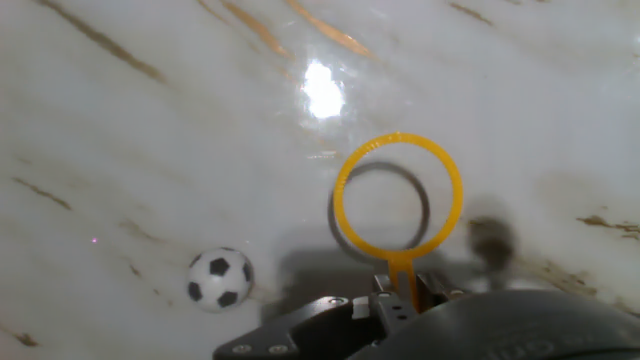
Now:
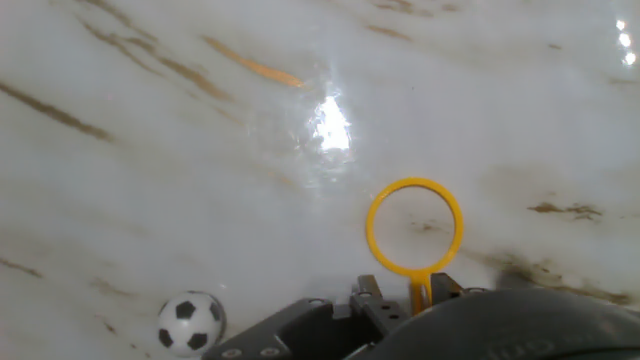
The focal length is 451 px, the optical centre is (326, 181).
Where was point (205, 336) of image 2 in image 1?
[235, 295]
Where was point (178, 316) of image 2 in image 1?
[211, 272]
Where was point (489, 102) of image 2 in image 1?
[558, 103]
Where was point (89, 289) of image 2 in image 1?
[120, 229]
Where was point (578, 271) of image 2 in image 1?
[614, 289]
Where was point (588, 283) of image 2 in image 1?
[622, 303]
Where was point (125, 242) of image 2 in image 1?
[162, 187]
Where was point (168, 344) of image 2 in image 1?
[197, 298]
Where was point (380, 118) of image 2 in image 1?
[442, 101]
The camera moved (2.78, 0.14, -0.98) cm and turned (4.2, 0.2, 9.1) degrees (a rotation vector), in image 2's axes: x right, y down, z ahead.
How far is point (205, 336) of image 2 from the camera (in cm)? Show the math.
Match in image 1: (235, 295)
Lens distortion: small
With the camera's turn undone = (235, 295) rotated by (-4.2, -0.2, -9.1) degrees = (254, 344)
Disparity in x = 254 − 205 = 49 px
Pixels from centre = 254 − 326 = -72 px
Depth = (focal length × move right − pixels from centre × move ahead) / disparity = (451 × 2.78 − (-72) × (-0.98)) / 49 = (1253.78 − 70.56) / 49 = 1183.22 / 49 = 24.1 cm
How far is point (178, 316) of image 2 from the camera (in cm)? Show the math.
Match in image 1: (211, 272)
Lens distortion: small
With the camera's turn undone = (211, 272) rotated by (-4.2, -0.2, -9.1) degrees = (226, 325)
Disparity in x = 226 − 178 = 48 px
Pixels from centre = 226 − 326 = -100 px
Depth = (focal length × move right − pixels from centre × move ahead) / disparity = (451 × 2.78 − (-100) × (-0.98)) / 48 = (1253.78 − 98) / 48 = 1155.78 / 48 = 24.1 cm
